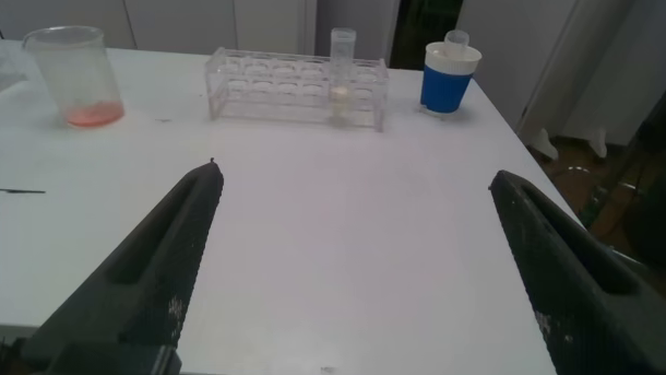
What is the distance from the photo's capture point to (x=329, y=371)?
0.240 metres

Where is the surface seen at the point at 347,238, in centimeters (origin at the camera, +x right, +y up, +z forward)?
(1.4, -4.8, 33.3)

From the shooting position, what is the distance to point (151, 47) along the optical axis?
1378mm

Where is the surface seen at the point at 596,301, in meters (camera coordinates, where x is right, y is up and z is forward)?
(0.054, -0.023, 0.072)

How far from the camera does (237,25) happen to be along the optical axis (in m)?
1.329

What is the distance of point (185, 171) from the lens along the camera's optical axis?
0.392 metres

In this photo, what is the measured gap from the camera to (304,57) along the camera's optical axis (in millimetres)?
509

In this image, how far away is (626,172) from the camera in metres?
1.003

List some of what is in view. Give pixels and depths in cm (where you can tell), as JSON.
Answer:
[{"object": "beaker", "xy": [74, 69]}, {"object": "white tube", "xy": [343, 68], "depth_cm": 46.6}]

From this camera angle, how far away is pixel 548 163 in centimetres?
173.0

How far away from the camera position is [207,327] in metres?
0.257

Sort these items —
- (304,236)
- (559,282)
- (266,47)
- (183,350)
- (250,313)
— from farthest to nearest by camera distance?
(266,47)
(304,236)
(250,313)
(183,350)
(559,282)

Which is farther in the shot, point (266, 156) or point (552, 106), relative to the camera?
point (552, 106)

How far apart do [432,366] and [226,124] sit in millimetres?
381

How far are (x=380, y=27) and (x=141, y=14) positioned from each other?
0.884 meters

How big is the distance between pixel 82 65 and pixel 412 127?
42.1 centimetres

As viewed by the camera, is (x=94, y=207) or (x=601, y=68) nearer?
(x=94, y=207)

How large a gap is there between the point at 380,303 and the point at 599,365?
0.222 m
